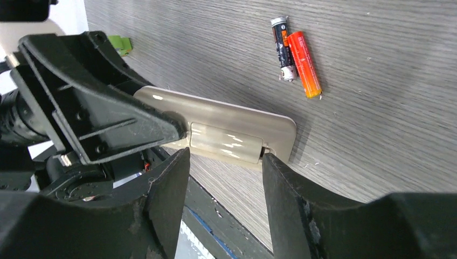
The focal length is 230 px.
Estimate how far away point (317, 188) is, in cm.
8.7
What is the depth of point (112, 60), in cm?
20.0
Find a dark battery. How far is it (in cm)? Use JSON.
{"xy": [279, 27], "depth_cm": 15.5}
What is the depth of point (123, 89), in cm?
20.0
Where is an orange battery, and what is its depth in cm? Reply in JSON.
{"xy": [296, 39], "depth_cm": 14.9}
